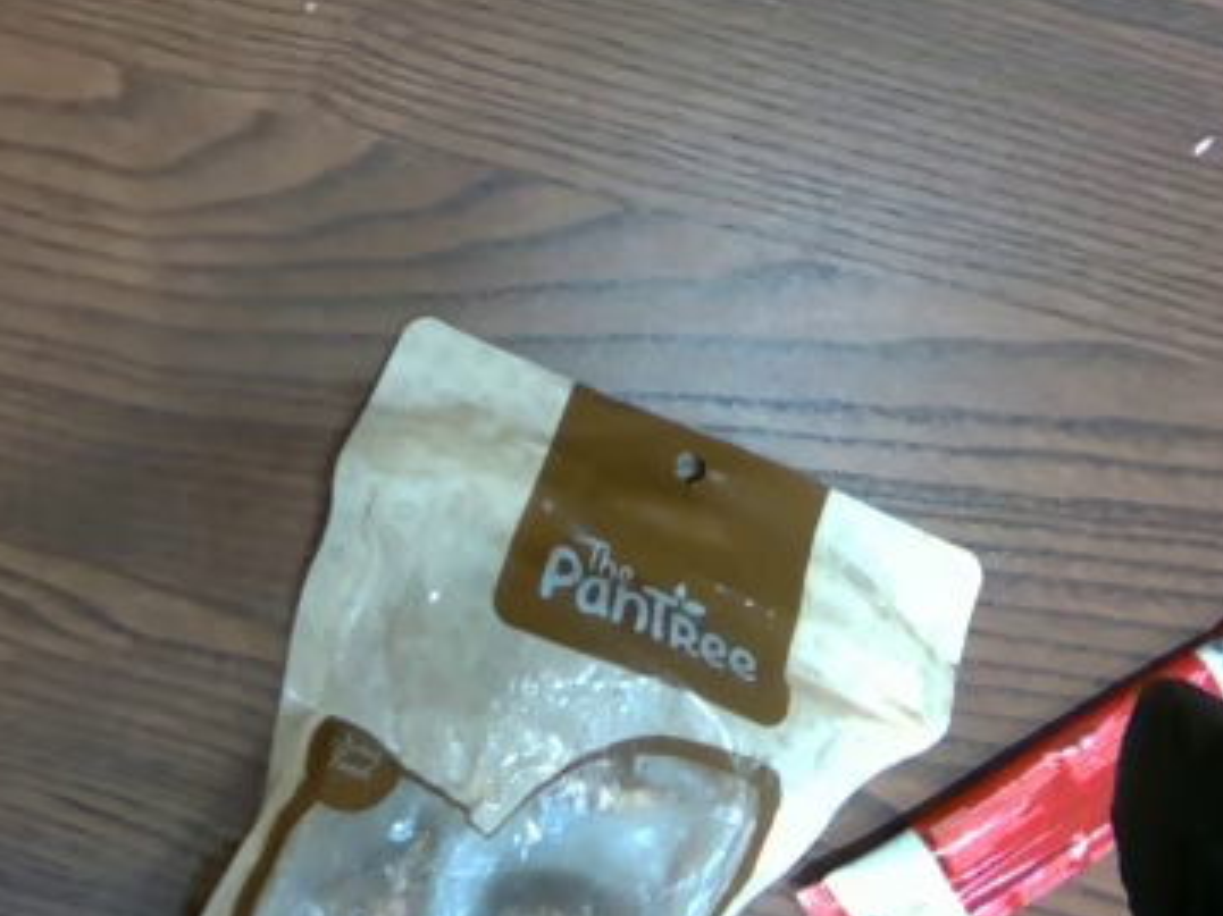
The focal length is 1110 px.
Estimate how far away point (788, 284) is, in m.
0.285
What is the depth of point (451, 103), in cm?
28.6
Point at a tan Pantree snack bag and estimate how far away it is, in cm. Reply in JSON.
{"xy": [625, 652], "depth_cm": 24.5}
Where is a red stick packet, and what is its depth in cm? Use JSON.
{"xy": [1003, 839], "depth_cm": 26.6}
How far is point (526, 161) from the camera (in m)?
0.285
